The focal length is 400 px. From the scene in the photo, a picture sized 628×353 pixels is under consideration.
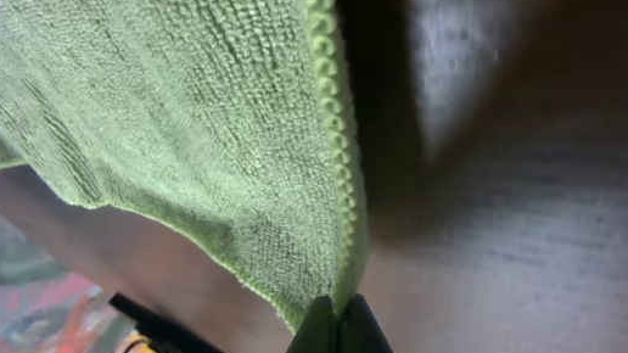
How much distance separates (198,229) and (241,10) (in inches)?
3.79

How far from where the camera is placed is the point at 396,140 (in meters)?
0.070

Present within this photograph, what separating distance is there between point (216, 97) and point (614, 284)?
8.5 centimetres

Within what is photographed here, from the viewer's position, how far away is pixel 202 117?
3.82 inches

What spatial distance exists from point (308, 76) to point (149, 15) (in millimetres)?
39

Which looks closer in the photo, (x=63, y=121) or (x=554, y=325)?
(x=554, y=325)

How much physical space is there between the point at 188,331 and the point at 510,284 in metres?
0.487

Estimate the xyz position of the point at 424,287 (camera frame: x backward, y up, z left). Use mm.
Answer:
(-99, -29, -28)

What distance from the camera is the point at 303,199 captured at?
0.096 meters

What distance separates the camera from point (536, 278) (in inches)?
2.88

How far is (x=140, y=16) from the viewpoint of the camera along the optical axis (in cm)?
8.5

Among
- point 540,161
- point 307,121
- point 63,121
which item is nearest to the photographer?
point 540,161

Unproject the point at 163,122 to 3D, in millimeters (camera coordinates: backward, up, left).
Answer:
(-110, 15, 41)

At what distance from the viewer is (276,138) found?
3.39 inches

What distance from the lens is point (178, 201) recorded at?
0.147 meters

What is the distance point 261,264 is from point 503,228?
78mm

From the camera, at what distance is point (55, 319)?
118.0 centimetres

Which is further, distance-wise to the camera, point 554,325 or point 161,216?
point 161,216

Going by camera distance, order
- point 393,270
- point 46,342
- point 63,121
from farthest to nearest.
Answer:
point 46,342 > point 63,121 > point 393,270

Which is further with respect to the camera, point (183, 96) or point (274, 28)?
point (183, 96)

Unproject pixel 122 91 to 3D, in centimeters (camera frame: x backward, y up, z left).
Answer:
(-11.2, 2.3, 5.3)

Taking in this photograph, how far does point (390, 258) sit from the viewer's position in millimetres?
100
